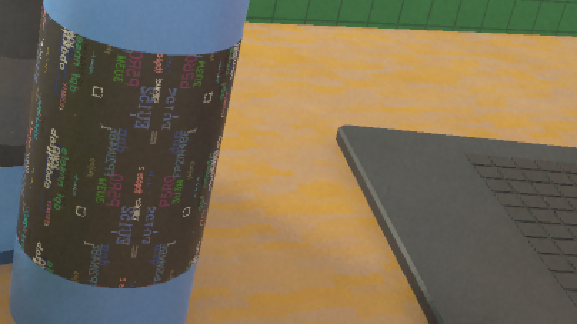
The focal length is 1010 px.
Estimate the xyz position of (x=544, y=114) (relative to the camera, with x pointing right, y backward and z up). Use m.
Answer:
(0.225, -0.875, 0.041)

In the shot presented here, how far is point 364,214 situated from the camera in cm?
65.0

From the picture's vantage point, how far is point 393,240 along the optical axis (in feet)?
2.009

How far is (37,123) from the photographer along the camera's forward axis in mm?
443

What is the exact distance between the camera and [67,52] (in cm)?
41.6

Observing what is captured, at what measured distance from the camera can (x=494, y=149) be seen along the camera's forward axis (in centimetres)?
75.6

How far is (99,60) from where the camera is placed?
0.411 m

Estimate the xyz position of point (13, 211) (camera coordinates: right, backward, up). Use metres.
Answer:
(-0.149, -0.557, -0.027)

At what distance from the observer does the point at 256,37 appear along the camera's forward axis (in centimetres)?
90.1

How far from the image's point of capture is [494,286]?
58.1cm

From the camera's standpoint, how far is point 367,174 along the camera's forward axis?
675mm
